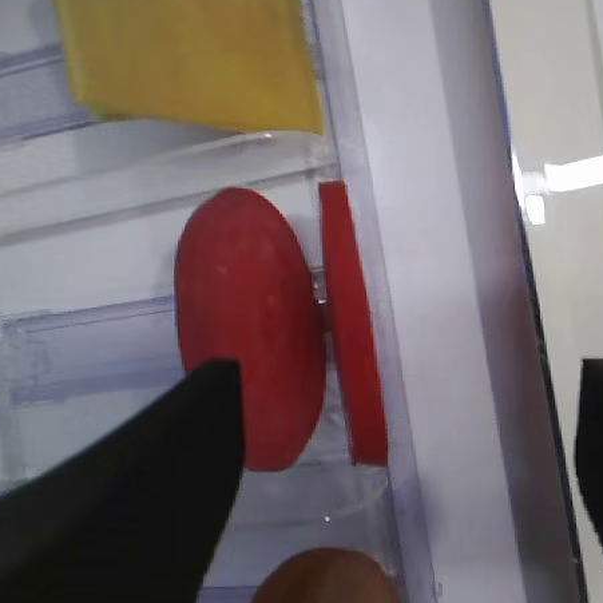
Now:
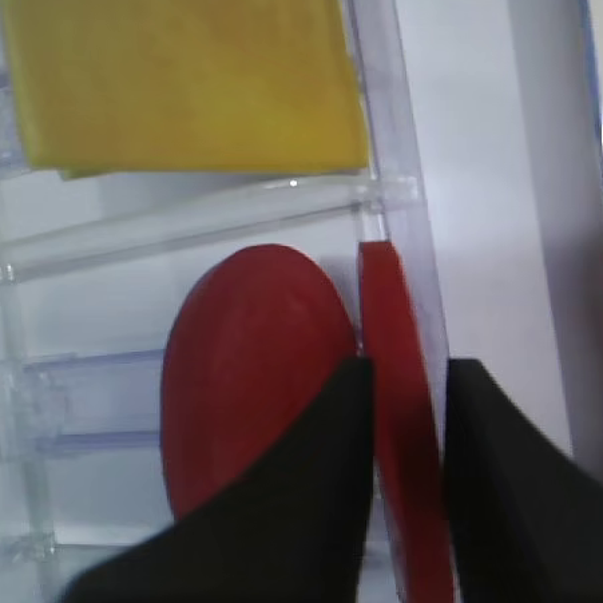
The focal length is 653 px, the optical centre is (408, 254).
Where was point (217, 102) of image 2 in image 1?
[208, 72]
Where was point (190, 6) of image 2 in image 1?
out of view
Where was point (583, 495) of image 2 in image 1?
on the gripper
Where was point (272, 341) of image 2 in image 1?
[250, 264]
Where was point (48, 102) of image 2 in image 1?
[87, 59]
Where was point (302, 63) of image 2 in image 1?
[272, 49]
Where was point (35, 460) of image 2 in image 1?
[9, 410]
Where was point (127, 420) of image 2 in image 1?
[102, 366]
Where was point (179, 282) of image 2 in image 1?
[154, 241]
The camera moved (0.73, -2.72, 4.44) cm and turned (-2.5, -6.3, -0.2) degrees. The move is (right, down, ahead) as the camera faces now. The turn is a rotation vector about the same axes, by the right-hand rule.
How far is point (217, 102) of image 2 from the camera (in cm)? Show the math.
In image 1: (208, 72)
Lens distortion: small
With the camera's turn undone = (208, 72) rotated by (2.5, 6.3, 0.2) degrees = (283, 46)
Shift in x = 283 - 217 = 66 px
Pixels from centre = 283 - 408 = -125 px
Depth = (focal length · move right - pixels from centre · move ahead) / shift = (653 · 0.73 - (-125) · 4.44) / 66 = (476.69 - (-555)) / 66 = 1031.69 / 66 = 15.6 cm
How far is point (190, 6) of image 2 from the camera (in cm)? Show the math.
In image 1: out of view, so can't triangulate
Estimated depth ≈ 15.1 cm
